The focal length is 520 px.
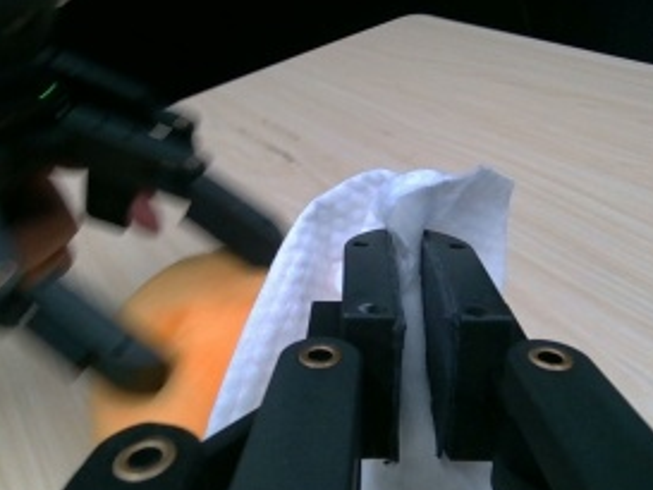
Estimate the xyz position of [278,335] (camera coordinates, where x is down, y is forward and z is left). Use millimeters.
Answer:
(18, 106, 9)

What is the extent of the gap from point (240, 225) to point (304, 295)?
0.07m

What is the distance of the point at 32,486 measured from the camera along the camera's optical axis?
0.776ft

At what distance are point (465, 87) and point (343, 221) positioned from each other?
0.41 metres

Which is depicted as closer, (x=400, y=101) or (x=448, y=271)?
(x=448, y=271)

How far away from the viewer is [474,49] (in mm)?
568

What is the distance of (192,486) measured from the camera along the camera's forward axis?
0.05m

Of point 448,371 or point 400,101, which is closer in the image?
point 448,371

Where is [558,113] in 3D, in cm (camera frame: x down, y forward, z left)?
(-11.2, 43.0, -19.8)

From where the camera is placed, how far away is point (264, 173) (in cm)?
42.1

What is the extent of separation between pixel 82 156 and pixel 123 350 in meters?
0.08

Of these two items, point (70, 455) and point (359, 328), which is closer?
point (359, 328)

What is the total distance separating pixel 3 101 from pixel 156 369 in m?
0.11

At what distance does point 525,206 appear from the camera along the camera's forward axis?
33.8cm

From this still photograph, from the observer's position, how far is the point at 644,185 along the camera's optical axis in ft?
1.11

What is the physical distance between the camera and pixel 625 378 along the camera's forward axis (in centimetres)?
23.1

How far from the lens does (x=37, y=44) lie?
0.18 metres

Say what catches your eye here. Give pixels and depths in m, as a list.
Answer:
- white wipe [324, 245]: 0.126 m
